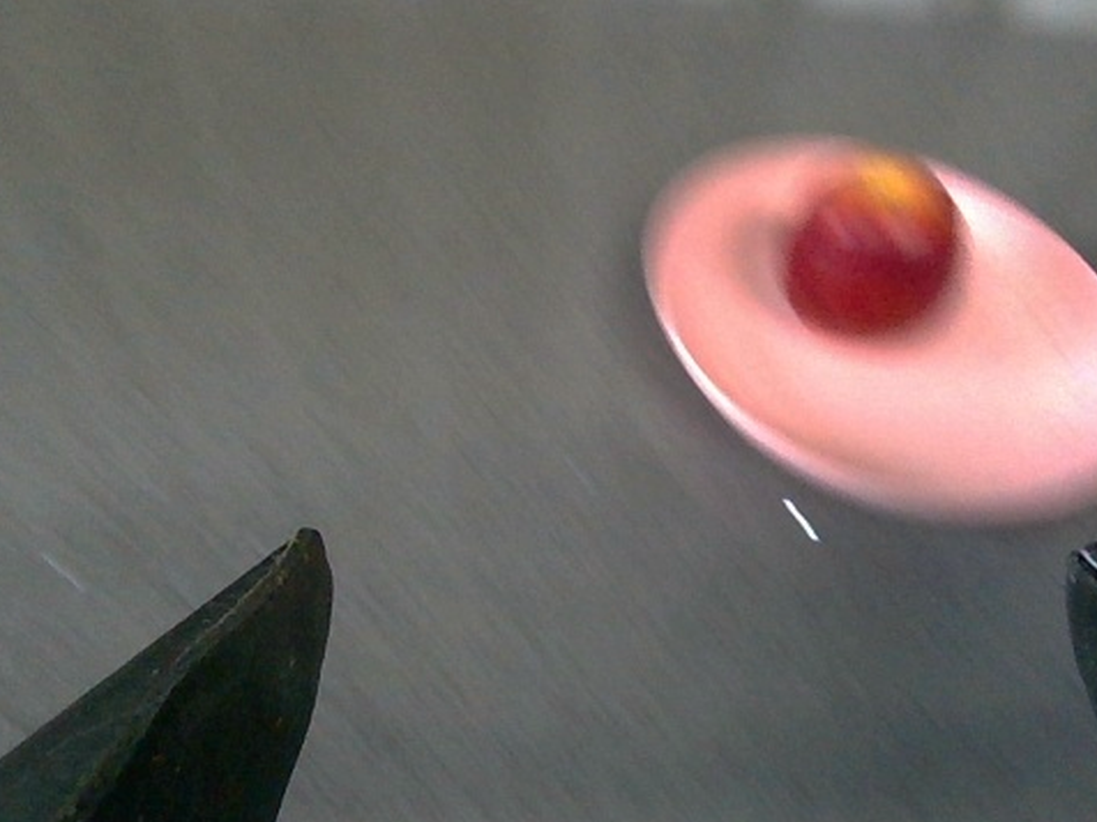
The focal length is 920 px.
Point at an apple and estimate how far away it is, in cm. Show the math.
Position in the image: (874, 247)
Edge pixels: (873, 153), (873, 332)
Size in pixels = 332 - 153 = 179 px
Physical size ~ 7.9 cm
Depth = focal length * physical size / size in pixels = 920 * 7.9 / 179 = 40.6 cm
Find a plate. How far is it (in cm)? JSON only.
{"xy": [1008, 408], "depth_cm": 40.0}
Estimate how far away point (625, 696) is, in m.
0.29
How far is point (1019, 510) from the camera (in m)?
0.36
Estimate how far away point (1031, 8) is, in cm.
72.3
